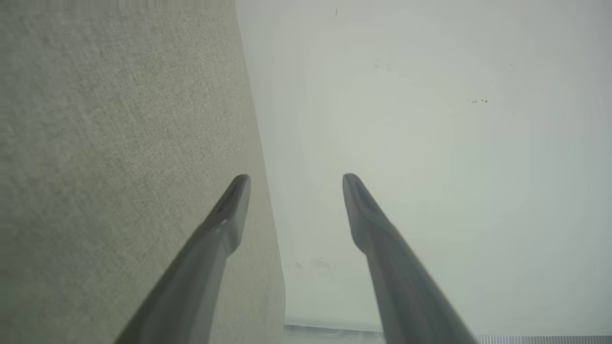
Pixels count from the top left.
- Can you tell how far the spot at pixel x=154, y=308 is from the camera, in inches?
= 2.1
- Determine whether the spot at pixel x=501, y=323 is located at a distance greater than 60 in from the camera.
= No
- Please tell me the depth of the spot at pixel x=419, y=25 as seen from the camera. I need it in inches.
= 18.8
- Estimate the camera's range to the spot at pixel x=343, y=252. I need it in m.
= 0.829
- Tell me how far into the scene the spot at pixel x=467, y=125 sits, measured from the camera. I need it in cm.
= 57.2
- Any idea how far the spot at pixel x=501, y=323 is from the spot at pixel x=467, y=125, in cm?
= 87.5
